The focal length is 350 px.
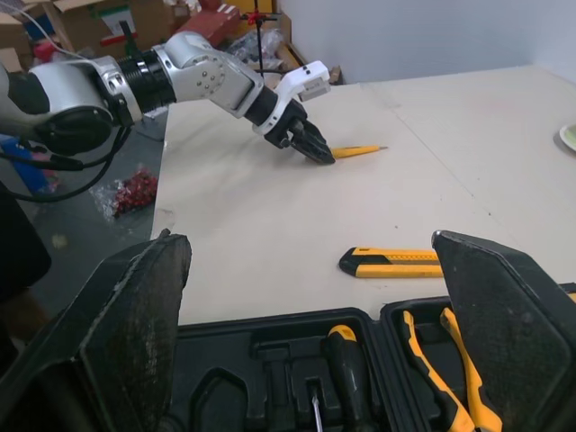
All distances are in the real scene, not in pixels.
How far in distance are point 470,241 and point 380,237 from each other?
310 millimetres

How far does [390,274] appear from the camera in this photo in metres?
0.346

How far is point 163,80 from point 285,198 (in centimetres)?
19.1

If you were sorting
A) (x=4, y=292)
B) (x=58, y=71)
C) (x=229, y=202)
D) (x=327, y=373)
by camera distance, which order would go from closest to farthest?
(x=327, y=373) → (x=58, y=71) → (x=229, y=202) → (x=4, y=292)

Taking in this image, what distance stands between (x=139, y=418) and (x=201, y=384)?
8.40 inches

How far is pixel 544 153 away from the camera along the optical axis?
0.512 meters

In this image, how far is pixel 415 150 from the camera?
0.523 meters

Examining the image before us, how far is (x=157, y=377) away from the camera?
72mm

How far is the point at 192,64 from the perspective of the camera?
1.221ft

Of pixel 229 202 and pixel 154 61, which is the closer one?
pixel 154 61

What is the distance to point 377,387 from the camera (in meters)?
0.246

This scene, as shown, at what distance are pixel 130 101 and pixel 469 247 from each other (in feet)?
1.209

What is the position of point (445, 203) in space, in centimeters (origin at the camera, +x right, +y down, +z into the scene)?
(18.9, -1.7, 43.1)

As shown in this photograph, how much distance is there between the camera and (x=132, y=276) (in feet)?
0.221

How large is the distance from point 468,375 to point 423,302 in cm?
6.2

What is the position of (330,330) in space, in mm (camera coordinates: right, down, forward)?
(32, 90, 282)

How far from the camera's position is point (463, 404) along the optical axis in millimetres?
239

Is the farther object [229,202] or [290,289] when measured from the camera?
[229,202]

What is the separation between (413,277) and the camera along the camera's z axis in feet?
1.137

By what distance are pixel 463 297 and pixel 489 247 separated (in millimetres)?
15

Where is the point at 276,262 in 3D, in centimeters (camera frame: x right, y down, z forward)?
(-1.4, 4.6, 36.6)

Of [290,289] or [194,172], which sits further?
[194,172]

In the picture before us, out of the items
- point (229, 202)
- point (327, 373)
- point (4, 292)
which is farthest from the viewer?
point (4, 292)
